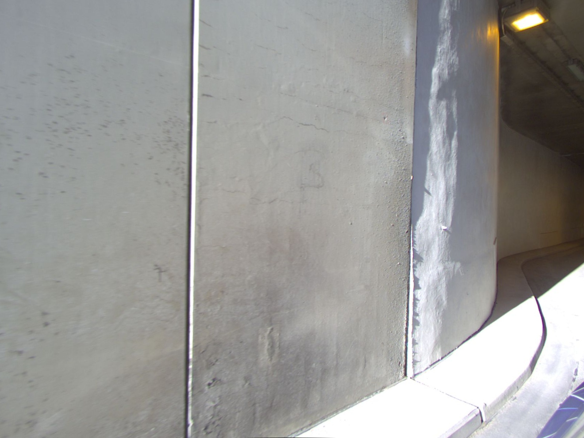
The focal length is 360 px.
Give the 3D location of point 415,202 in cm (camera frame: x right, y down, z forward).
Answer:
(108, -14, 317)

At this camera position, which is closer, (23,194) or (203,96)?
(23,194)

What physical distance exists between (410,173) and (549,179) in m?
16.8

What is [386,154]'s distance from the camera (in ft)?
9.25

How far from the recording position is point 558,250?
14.9 metres

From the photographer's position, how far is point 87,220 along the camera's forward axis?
4.92ft

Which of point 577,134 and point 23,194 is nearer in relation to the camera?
point 23,194

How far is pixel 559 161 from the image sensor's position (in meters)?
17.4

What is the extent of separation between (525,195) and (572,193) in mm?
8812

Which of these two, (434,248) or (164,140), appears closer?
(164,140)

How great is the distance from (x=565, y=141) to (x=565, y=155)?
356 centimetres

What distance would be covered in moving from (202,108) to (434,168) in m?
2.36

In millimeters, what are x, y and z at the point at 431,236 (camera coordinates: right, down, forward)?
(1282, 154, 3341)

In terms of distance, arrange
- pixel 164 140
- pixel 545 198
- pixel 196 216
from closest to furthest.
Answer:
pixel 164 140, pixel 196 216, pixel 545 198

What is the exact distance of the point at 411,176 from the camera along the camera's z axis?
3072mm

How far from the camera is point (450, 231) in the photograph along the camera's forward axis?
11.9 feet

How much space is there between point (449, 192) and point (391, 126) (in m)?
1.16

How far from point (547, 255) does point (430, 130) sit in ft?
43.1

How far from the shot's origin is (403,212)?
3.01 m

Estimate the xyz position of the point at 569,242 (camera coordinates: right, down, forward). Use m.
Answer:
(13.80, 1.10, 18.07)

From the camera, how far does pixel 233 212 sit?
78.1 inches

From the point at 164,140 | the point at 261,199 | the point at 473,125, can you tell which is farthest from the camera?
the point at 473,125

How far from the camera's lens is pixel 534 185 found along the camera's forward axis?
1458 centimetres
